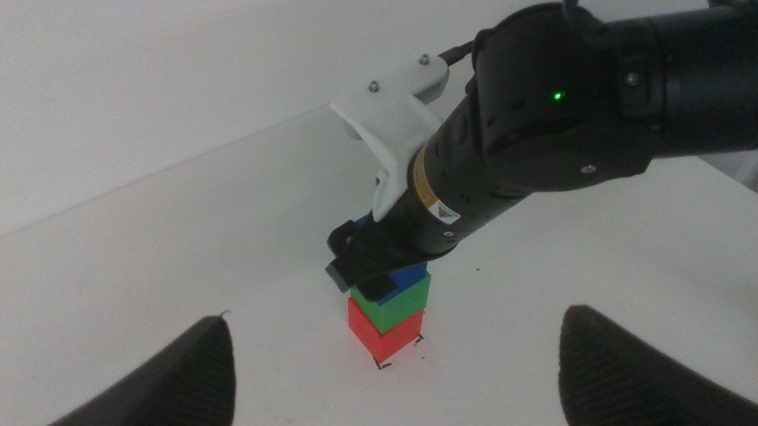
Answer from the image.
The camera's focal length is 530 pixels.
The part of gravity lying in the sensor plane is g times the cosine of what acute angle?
50°.
